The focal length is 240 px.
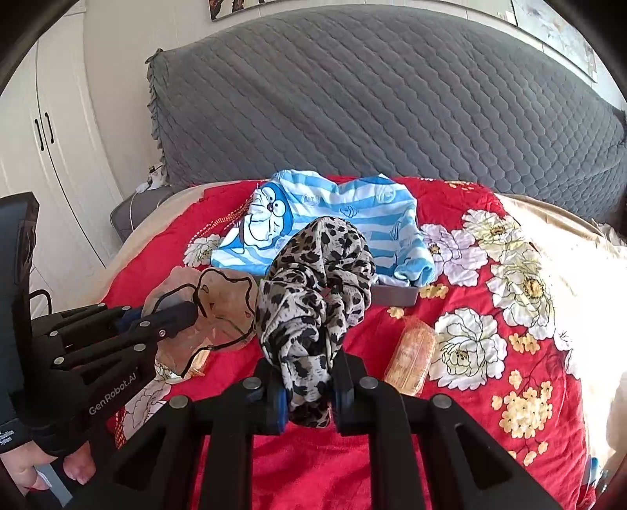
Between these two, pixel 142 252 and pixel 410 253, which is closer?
pixel 410 253

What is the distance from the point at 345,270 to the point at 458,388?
0.670ft

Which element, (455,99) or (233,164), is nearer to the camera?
(455,99)

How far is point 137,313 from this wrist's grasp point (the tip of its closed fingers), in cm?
12.2

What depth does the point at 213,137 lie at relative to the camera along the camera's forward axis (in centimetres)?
65.9

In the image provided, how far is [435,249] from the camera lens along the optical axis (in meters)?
0.356

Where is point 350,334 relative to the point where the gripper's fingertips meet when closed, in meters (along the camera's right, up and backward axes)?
(0.046, -0.036, -0.153)

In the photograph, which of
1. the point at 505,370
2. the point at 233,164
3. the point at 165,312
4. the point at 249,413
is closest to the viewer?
the point at 249,413

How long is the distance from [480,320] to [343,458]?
0.747 feet

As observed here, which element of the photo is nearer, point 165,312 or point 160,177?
point 165,312

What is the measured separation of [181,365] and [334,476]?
0.554 feet

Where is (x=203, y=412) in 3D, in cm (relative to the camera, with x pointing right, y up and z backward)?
(-3.6, -4.7, -6.6)

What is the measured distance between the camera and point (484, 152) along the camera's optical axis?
0.507 meters

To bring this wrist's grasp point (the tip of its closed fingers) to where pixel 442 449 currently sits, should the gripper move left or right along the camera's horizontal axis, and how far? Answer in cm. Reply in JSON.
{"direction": "right", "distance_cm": 3.4}

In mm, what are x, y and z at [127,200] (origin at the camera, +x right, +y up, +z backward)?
(-924, 372, -908)

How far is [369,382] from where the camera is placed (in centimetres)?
7.7

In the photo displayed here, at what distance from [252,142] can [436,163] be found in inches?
21.95

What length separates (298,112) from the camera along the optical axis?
57.8cm

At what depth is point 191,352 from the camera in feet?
0.497

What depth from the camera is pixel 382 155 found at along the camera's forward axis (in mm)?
604

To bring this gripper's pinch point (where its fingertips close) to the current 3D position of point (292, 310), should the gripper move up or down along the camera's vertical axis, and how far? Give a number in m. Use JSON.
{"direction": "up", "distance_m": 0.023}

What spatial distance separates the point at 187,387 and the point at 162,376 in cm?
5.5

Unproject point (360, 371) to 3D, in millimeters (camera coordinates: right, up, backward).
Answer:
(19, -37, -85)

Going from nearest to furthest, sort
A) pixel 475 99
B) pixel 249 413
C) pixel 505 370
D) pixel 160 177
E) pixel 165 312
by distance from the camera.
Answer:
pixel 249 413 → pixel 165 312 → pixel 505 370 → pixel 475 99 → pixel 160 177

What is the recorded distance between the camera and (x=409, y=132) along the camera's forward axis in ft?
1.795

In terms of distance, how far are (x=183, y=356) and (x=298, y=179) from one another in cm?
39.5

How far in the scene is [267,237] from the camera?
45.5 cm
